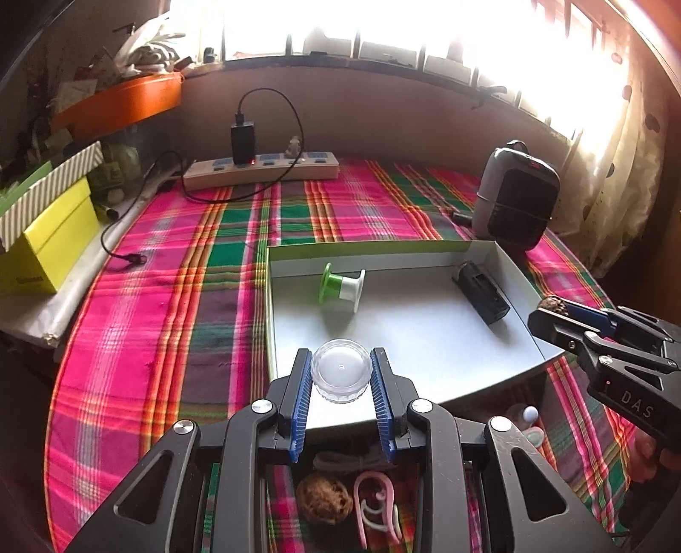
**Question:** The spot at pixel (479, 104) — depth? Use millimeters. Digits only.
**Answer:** 434

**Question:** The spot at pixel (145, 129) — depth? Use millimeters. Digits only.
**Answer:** 313

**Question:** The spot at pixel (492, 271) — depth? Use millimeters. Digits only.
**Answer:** 264

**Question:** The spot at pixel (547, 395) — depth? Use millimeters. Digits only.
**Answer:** 166

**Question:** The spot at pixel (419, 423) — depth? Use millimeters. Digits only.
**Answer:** 72

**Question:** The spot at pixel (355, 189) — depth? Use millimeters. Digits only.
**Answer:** 381

